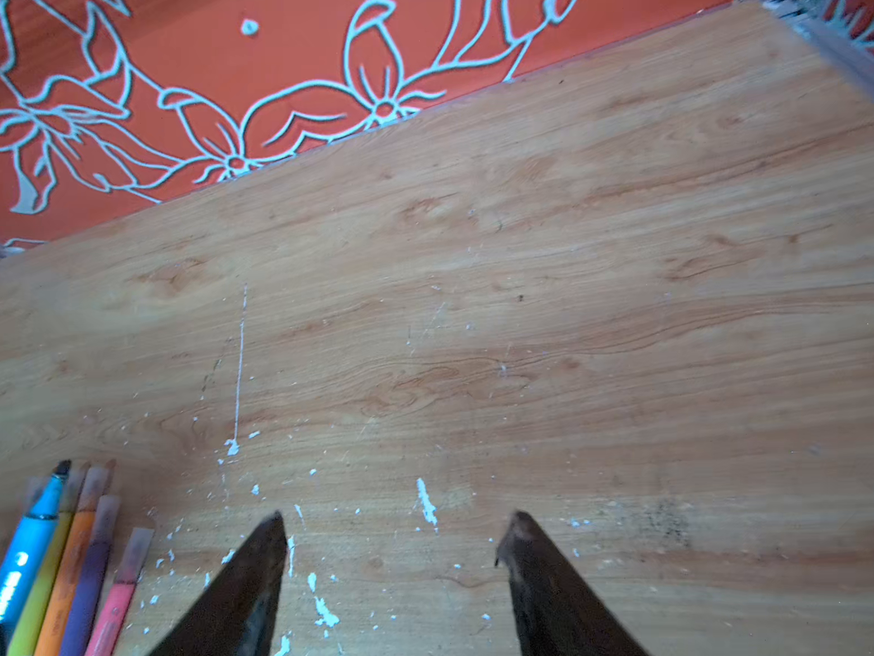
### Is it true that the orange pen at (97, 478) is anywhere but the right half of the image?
Yes

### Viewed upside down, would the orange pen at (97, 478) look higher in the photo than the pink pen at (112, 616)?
No

